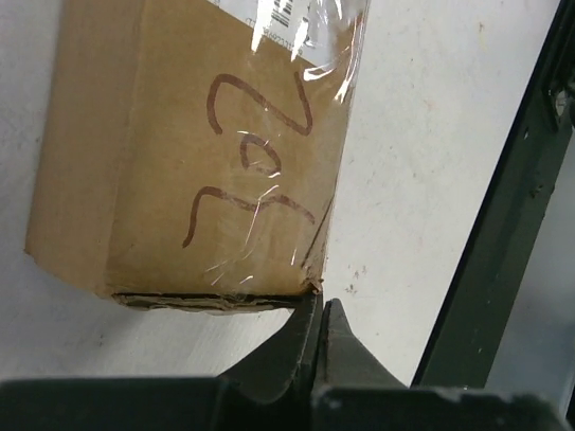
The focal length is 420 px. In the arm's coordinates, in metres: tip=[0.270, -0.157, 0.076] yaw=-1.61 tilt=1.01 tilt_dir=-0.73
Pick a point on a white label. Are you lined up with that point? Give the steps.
White label: at (279, 20)
Spot straight below the gripper: (224, 275)
Error right in the image ≈ -0.024 m, ignoring height (the point only appears right of the landing spot because of the viewpoint)
Error up in the image ≈ 0.086 m
Image right, in the arm's axes = (cos(yaw), sin(yaw)) = (cos(-1.61), sin(-1.61)) = (-0.039, -0.999)
Image up, in the arm's axes = (-sin(yaw), cos(yaw)) = (0.999, -0.039)
Move = error right × image right + error up × image up = -0.024 × (-0.039, -0.999) + 0.086 × (0.999, -0.039) = (0.087, 0.021) m
Target = tip + move = (0.270, -0.157) + (0.087, 0.021) = (0.357, -0.136) m
Length of the move = √(0.087² + 0.021²) = 0.089 m
Lined up (within 0.02 m)? 0.089 ≥ 0.02, so no
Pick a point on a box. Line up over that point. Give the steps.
Box: at (194, 142)
Spot straight below the gripper: (224, 275)
Error right in the image ≈ -0.049 m
Error up in the image ≈ 0.053 m
Image right, in the arm's axes = (cos(yaw), sin(yaw)) = (cos(-1.61), sin(-1.61)) = (-0.039, -0.999)
Image up, in the arm's axes = (-sin(yaw), cos(yaw)) = (0.999, -0.039)
Move = error right × image right + error up × image up = -0.049 × (-0.039, -0.999) + 0.053 × (0.999, -0.039) = (0.055, 0.047) m
Target = tip + move = (0.270, -0.157) + (0.055, 0.047) = (0.325, -0.110) m
Length of the move = √(0.055² + 0.047²) = 0.072 m
Lined up to begin with (within 0.02 m)? 0.072 ≥ 0.02, so no
